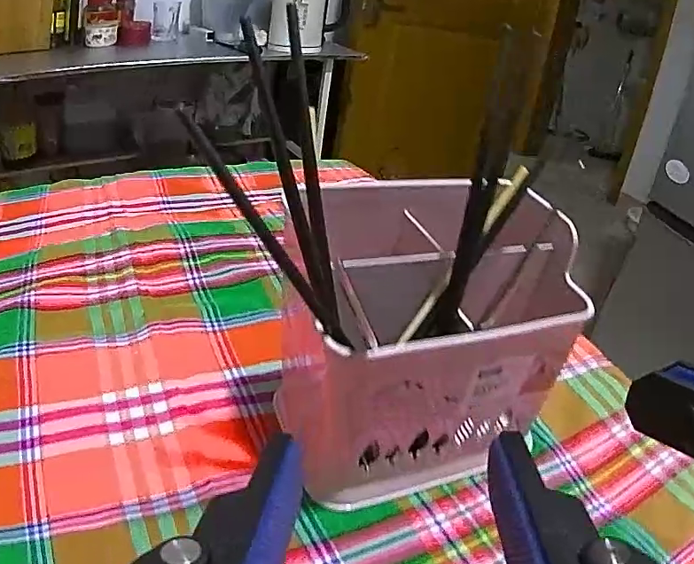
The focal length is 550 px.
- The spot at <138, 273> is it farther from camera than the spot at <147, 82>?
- Nope
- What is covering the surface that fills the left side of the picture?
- It is a brightly coloured plaid cloth.
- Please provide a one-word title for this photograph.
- Tableware
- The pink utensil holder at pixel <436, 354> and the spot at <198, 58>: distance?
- 118.8 cm
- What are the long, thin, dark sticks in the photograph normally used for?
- Picking up food
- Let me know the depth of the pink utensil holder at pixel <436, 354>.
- 22.9 cm
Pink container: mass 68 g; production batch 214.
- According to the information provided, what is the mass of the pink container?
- The mass of the pink container is 68 g.
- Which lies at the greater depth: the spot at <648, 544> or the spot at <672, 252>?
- The spot at <672, 252>
